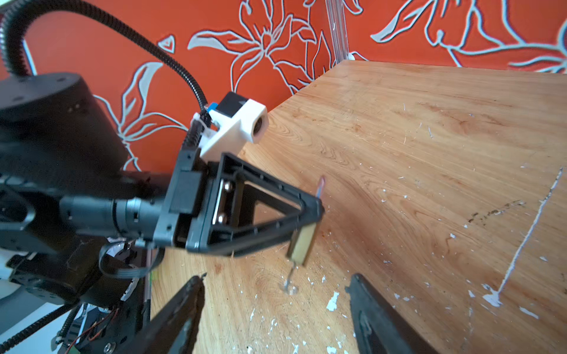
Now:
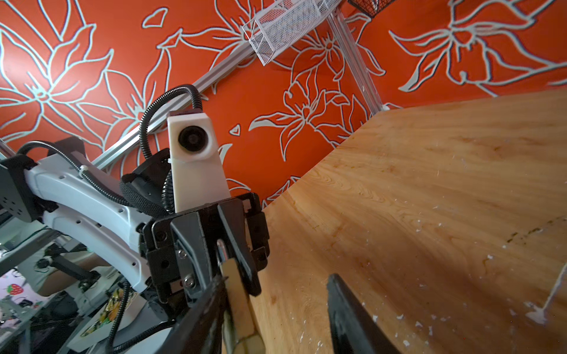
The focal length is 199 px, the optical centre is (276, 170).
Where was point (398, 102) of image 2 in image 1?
[365, 53]
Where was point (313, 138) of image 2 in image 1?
[271, 77]
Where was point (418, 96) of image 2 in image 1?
[387, 49]
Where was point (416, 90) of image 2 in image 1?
[388, 42]
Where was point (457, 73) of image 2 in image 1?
[435, 31]
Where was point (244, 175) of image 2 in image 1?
[179, 109]
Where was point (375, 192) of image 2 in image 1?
[338, 152]
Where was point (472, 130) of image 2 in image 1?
[440, 99]
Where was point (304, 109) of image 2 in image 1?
[264, 35]
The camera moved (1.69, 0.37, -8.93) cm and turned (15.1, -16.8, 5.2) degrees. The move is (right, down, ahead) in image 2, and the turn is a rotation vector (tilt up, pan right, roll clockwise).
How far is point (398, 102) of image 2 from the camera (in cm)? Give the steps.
Match in image 1: (365, 53)
Lens distortion: small, but non-square pixels can throw off triangulation
Depth by eye ~ 67.9 cm
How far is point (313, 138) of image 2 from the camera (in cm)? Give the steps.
Match in image 1: (271, 77)
Lens distortion: small
Without the rotation = (271, 77) rotated by (-15.1, 16.8, -5.2) degrees = (323, 132)
Shift in x = 323 - 313 = 10 px
Pixels from centre = 323 - 276 = 47 px
Depth = (focal length * move right - pixels from centre * move ahead) / shift = (199 * 1.69 - 47 * (-8.93)) / 10 = (336.31 - (-419.71)) / 10 = 756.02 / 10 = 75.6 cm
